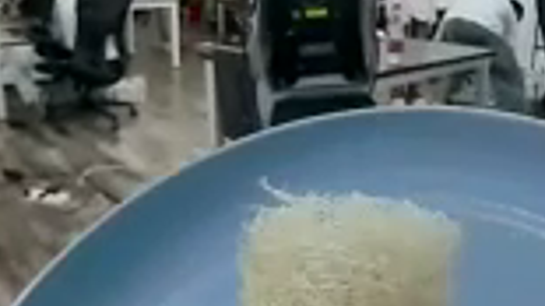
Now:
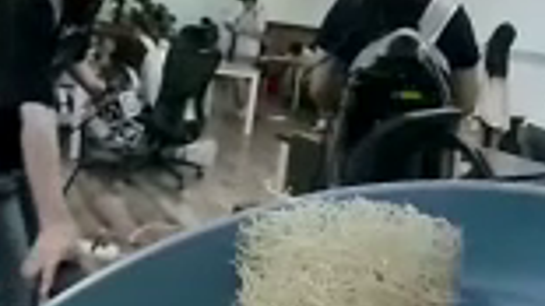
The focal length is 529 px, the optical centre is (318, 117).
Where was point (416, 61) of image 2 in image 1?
out of view
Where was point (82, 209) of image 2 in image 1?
[19, 167]
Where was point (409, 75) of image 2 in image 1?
out of view
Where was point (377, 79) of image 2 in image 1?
out of view
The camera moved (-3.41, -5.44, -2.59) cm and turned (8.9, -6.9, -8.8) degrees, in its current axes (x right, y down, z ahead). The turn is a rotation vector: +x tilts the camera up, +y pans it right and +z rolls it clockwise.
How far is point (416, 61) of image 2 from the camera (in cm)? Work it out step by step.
In image 1: out of view, so can't triangulate
Depth: about 131.2 cm
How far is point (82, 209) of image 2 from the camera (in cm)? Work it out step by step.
In image 1: (19, 167)
Lens distortion: too large to triangulate
Depth: about 295.0 cm
